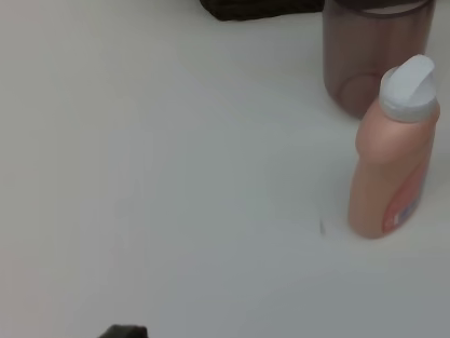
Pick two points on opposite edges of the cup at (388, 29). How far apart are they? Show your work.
Actual span ≈ 5.7 cm
Endpoints: (323, 26), (428, 32)
Span in pixels = √((428 − 323)² + (32 − 26)²) = 105 px
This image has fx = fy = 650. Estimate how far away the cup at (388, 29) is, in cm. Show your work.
Distance = focal length × actual span ÷ span in pixels = 650 × 5.7 ÷ 105 = 35.3 cm
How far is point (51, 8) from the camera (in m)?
0.451
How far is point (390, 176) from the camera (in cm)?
31.6
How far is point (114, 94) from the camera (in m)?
0.409
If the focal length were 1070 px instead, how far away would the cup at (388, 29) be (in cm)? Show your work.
Distance = focal length × actual span ÷ span in pixels = 1070 × 5.7 ÷ 105 = 58.1 cm
